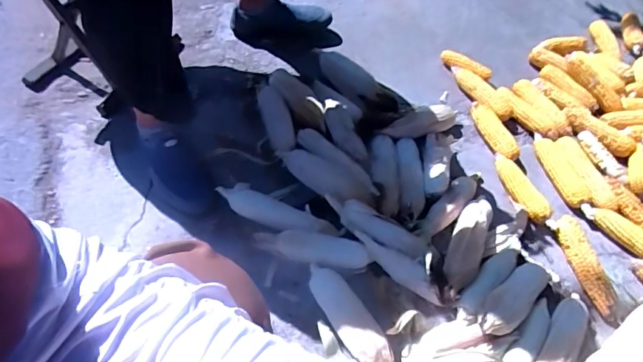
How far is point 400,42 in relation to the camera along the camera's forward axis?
1300 millimetres

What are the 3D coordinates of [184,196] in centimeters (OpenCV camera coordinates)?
(-27.1, 3.1, 92.0)

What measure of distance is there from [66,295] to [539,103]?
1173mm

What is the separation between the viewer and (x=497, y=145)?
107.5 centimetres

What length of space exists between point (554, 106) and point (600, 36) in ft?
1.352

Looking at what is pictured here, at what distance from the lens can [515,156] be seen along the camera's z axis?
1047 mm

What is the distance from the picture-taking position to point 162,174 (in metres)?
0.923

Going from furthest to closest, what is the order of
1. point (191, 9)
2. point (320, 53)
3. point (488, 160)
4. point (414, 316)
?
point (191, 9) → point (320, 53) → point (488, 160) → point (414, 316)

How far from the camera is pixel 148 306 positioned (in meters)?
0.259

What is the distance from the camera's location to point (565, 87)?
1.204 metres

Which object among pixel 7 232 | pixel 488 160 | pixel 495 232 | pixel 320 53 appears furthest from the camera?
pixel 320 53

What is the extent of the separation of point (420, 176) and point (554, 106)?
445 millimetres

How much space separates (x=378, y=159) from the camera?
3.285ft

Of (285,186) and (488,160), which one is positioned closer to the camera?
(285,186)

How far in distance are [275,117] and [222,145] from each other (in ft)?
0.454

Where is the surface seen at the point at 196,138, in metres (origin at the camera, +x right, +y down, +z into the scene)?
(-0.254, -0.087, 0.949)

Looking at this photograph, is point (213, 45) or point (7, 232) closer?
point (7, 232)

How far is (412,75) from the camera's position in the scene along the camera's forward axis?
125.1 centimetres

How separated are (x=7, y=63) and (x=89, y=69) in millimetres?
185

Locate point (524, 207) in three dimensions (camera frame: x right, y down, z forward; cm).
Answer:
(42.4, 5.6, 97.2)

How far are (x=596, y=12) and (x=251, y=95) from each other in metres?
1.186

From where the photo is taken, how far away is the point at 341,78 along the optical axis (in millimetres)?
1179

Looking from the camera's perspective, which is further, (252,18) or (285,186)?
(252,18)
